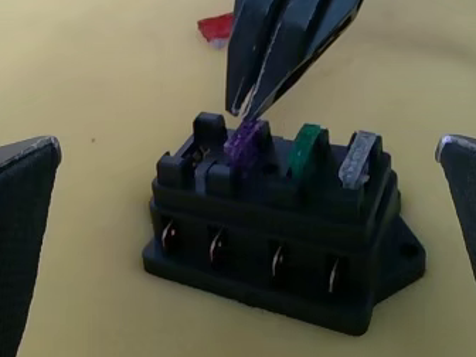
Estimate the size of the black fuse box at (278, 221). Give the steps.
Real size ~ 7.4 cm
Endpoints: (150, 203), (418, 241)
Size in pixels = sqrt((418 - 150)**2 + (241 - 203)**2) = 271 px
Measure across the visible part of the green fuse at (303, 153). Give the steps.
Real size ~ 1.5 cm
Endpoints: (294, 179), (313, 125)
Size in pixels = sqrt((313 - 294)**2 + (179 - 125)**2) = 57 px
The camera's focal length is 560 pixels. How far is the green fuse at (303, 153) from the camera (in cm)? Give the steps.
Distance = focal length * real size / size in pixels = 560 * 1.5 / 57 = 14.7 cm
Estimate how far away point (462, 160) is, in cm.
9.5
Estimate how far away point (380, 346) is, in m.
0.138
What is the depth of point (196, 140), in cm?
15.9
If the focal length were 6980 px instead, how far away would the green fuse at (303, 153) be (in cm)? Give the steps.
Distance = focal length * real size / size in pixels = 6980 * 1.5 / 57 = 183.7 cm
